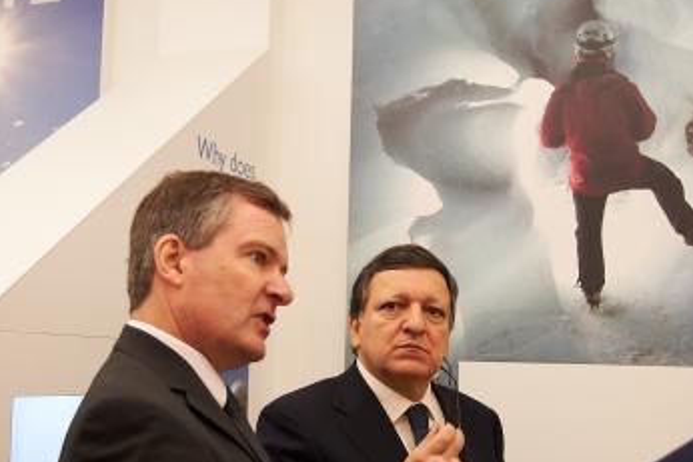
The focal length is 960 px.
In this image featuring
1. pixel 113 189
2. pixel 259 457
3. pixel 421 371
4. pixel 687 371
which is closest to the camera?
pixel 259 457

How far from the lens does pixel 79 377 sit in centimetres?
234

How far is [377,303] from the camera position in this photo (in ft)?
7.26

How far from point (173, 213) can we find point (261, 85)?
7.60 feet

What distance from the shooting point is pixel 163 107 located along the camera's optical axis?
325 cm

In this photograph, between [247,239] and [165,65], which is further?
[165,65]

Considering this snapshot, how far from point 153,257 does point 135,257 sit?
5cm

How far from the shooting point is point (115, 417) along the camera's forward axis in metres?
1.20

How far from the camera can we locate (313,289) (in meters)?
3.72

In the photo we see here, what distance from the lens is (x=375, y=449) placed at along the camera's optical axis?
198 cm

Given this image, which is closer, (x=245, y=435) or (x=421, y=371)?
(x=245, y=435)

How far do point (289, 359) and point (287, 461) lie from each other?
5.74 feet

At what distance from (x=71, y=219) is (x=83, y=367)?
38cm

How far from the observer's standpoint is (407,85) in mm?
3729

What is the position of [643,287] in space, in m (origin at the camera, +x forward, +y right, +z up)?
(3.30, 1.01, -0.19)

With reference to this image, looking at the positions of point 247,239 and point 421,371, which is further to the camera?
point 421,371

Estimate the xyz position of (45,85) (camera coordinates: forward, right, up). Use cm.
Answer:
(436, -138, 67)

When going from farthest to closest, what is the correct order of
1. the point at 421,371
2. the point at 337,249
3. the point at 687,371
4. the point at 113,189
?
the point at 337,249 > the point at 687,371 > the point at 113,189 > the point at 421,371

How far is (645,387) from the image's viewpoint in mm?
3149

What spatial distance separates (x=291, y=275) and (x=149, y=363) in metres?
2.37

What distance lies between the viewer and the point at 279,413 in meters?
2.05

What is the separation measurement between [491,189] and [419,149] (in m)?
0.32

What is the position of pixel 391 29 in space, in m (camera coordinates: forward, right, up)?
(3.79, 0.17, 0.78)
